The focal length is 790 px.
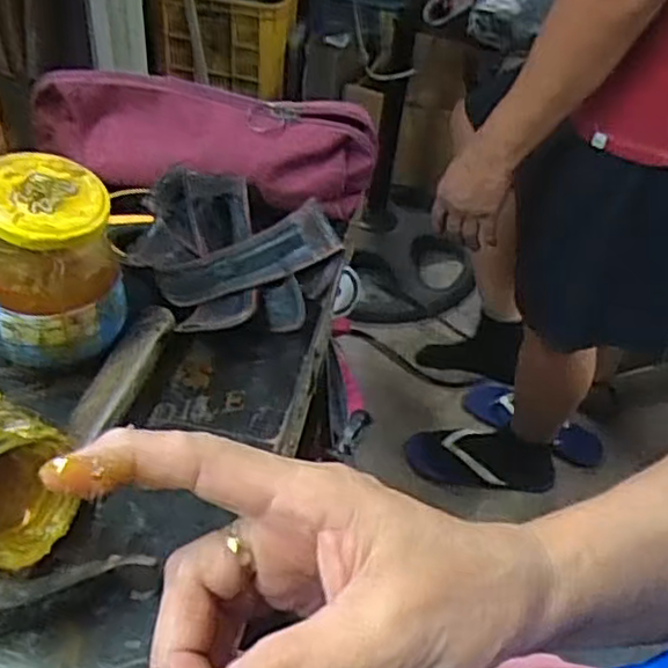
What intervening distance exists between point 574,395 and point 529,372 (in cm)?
8.3

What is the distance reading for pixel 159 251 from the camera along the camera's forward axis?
1.558ft

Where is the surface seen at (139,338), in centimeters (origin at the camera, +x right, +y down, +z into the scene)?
(-10.2, 0.3, 41.6)

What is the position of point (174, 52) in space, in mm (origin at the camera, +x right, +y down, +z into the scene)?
(-454, -800, 2271)

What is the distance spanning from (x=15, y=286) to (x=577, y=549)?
27.5 cm

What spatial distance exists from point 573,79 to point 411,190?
1.200 m

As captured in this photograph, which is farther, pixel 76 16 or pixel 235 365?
pixel 76 16

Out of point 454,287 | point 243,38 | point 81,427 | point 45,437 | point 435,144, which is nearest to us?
point 45,437

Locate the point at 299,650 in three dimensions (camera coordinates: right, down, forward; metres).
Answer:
(-0.010, 0.090, 0.223)

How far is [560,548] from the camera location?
260 mm

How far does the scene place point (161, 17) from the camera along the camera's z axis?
2227mm

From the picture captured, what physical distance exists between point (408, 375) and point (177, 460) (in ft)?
4.079

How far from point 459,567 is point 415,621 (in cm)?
2.2

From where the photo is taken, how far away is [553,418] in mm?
1168

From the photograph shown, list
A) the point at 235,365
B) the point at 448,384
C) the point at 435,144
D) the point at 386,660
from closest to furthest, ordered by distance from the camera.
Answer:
the point at 386,660 < the point at 235,365 < the point at 448,384 < the point at 435,144

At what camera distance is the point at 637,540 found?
0.274 metres

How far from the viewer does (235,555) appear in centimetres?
25.0

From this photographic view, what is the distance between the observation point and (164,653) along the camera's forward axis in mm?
237

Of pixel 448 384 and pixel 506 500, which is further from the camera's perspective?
pixel 448 384

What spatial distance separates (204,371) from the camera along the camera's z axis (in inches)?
16.88

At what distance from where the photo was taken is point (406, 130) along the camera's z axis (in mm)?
1851

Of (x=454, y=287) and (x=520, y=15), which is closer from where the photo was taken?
(x=520, y=15)

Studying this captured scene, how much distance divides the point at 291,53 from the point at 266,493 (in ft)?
7.529
